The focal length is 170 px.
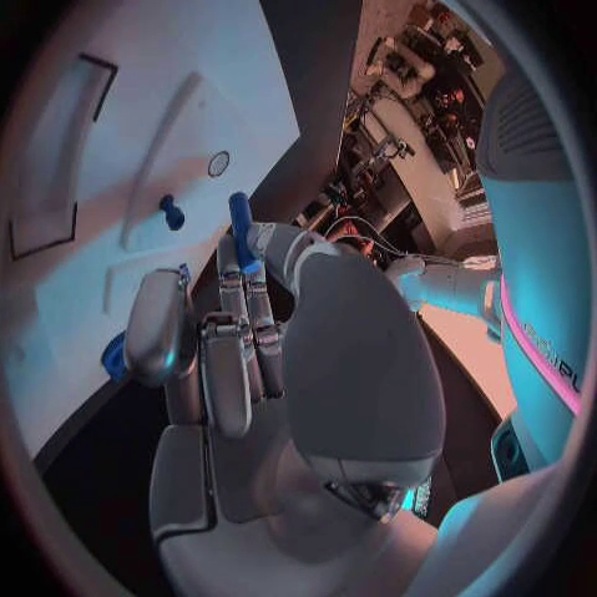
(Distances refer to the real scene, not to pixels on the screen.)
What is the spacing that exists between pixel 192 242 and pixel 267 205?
0.562ft

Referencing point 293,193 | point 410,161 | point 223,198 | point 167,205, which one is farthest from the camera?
point 410,161

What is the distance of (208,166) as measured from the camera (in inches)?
4.30

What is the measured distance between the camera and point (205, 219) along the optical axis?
162mm

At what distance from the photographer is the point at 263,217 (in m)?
0.34

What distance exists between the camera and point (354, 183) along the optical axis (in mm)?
495

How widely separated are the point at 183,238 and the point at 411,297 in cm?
49.6

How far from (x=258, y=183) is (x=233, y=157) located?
0.09 meters

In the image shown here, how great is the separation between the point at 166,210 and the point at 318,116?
0.21m

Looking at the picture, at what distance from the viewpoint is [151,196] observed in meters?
0.08

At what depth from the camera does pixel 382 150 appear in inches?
43.79

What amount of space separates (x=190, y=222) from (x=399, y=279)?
18.23 inches

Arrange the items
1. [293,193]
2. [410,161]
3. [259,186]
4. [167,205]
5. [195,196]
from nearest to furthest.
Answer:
[167,205], [195,196], [259,186], [293,193], [410,161]

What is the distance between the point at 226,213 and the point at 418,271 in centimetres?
44.3

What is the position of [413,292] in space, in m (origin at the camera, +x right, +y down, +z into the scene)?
(0.307, -0.013, 0.389)

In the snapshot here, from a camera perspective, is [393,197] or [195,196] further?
[393,197]

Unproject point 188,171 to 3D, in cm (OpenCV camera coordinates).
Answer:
(-8.1, -7.6, 9.5)

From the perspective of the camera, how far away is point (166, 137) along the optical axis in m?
0.06

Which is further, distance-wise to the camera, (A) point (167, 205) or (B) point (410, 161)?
(B) point (410, 161)

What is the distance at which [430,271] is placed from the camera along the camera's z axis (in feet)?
1.16

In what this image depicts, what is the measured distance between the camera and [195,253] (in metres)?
0.20

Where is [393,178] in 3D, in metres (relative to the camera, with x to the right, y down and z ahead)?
(0.810, -0.812, 1.160)

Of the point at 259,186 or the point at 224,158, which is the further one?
the point at 259,186
